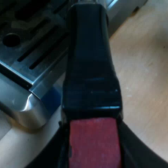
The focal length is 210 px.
[request] Camera-wise, the spot at pixel (88, 101) or the spot at pixel (151, 105), which is closer?
[reply] The spot at pixel (88, 101).
[request] Camera-wise, the dark handle seen at (91, 63) or the spot at pixel (0, 135), which is closer?
[reply] The dark handle seen at (91, 63).
[request] Camera-wise, the spot at pixel (31, 93) or the spot at pixel (121, 23), which is closer?
[reply] The spot at pixel (31, 93).
[request] Camera-wise, the spot at pixel (79, 17) or the spot at pixel (149, 100), which is closer?
[reply] The spot at pixel (79, 17).
